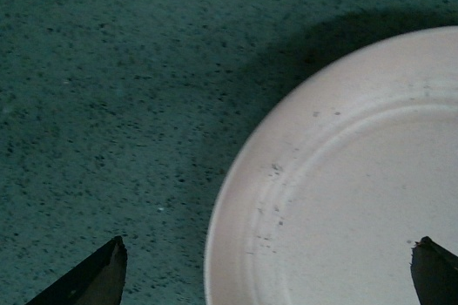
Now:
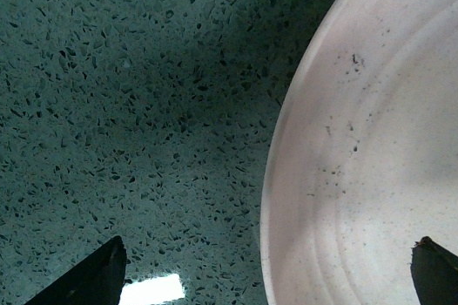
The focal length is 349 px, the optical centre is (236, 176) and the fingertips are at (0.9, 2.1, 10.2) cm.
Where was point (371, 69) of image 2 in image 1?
[287, 172]
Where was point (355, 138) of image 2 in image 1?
[280, 215]
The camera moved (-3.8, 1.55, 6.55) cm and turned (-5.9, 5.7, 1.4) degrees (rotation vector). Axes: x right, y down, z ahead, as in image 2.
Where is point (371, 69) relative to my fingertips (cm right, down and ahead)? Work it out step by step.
Match in image 1: (287, 172)
Lens distortion: small
Corrected for the turn = (287, 172) rotated by (5.9, -5.7, -1.4) degrees = (252, 135)
Parallax in x = 252 - 371 = -119 px
Pixels from centre = 252 - 236 = 16 px
Depth = (focal length * move right - pixels from centre * move ahead) / parallax = (349 * (-3.8) - 16 * 6.55) / (-119) = (-1326.2 - 104.8) / (-119) = -1431 / (-119) = 12.0 cm
Right of the camera = (x - centre x) * depth / focal length = (371 - 236) * 12.0 / 349 = 4.6 cm
Down from the camera = (y - centre y) * depth / focal length = (69 - 176) * 12.0 / 349 = -3.7 cm
Offset = (right, down, depth) - fingertips = (4.6, -3.7, 12.0) - (0.9, 2.1, 10.2) = (3.7, -5.8, 1.8) cm
Between the fingers? no
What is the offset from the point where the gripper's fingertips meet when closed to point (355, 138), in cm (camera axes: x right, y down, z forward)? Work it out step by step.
Match in image 1: (280, 215)
Lens distortion: small
Corrected for the turn = (280, 215) rotated by (5.9, -5.7, -1.4) degrees = (245, 178)
Parallax in x = 245 - 355 = -110 px
Pixels from centre = 245 - 236 = 9 px
Depth = (focal length * move right - pixels from centre * move ahead) / parallax = (349 * (-3.8) - 9 * 6.55) / (-110) = (-1326.2 - 58.95) / (-110) = -1385.15 / (-110) = 12.6 cm
Right of the camera = (x - centre x) * depth / focal length = (355 - 236) * 12.6 / 349 = 4.3 cm
Down from the camera = (y - centre y) * depth / focal length = (138 - 176) * 12.6 / 349 = -1.4 cm
Offset = (right, down, depth) - fingertips = (4.3, -1.4, 12.6) - (0.9, 2.1, 10.2) = (3.4, -3.5, 2.4) cm
Between the fingers? no
